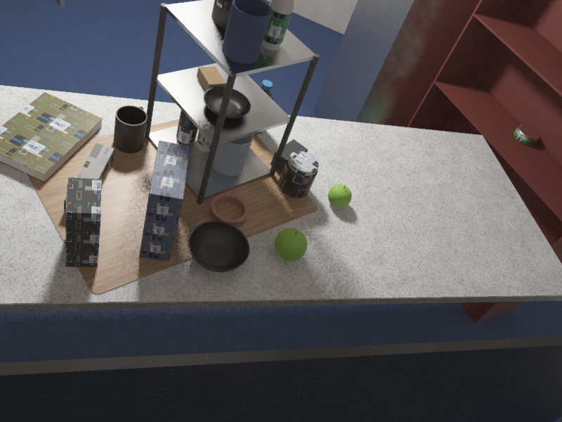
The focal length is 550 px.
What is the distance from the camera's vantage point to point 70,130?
137.8cm

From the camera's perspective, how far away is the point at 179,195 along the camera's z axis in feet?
3.579

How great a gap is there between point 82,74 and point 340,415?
2.004 meters

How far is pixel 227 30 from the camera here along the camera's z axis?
111.6 centimetres

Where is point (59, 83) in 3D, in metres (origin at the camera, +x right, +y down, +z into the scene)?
(-0.991, -0.570, 2.457)

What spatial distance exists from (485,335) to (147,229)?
1573 mm

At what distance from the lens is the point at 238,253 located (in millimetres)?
1289

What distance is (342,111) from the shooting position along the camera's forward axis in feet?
8.284

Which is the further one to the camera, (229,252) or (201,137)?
(201,137)

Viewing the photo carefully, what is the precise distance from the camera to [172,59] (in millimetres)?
2814

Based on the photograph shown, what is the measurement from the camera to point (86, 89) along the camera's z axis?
97.64 inches

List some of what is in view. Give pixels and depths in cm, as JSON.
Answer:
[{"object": "bowl", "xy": [235, 105], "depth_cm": 134.6}, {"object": "mug", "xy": [130, 133], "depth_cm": 137.5}, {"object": "jar", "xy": [298, 174], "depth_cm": 142.2}]

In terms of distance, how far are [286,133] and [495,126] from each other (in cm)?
105.0

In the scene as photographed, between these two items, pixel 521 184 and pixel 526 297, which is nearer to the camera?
pixel 526 297

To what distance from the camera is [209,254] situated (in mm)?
1277

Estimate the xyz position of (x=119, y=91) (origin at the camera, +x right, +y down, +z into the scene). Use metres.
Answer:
(-0.743, -0.549, 2.534)

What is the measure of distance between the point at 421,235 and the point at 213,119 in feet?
2.178

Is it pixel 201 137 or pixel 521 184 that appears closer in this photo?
pixel 201 137
